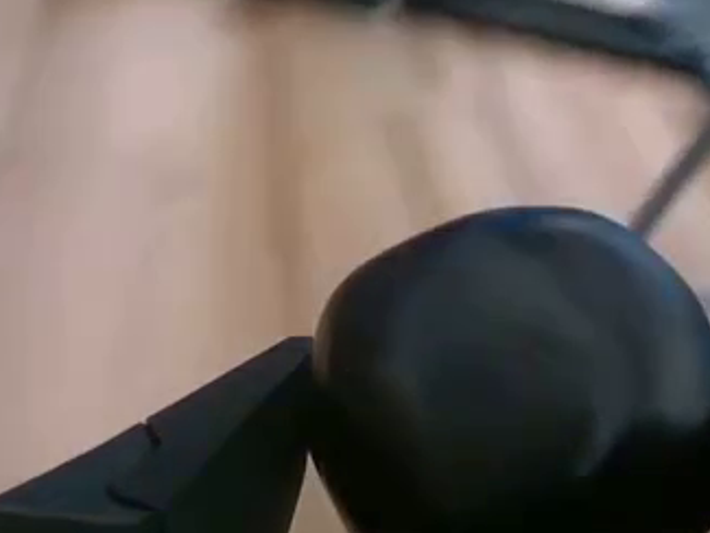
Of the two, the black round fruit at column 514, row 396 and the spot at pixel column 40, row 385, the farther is the spot at pixel column 40, row 385.
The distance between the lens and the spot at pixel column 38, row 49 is 39.8 cm.
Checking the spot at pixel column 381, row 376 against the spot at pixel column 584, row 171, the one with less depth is the spot at pixel column 381, row 376.
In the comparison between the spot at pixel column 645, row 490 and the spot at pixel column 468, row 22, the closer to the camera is the spot at pixel column 645, row 490.
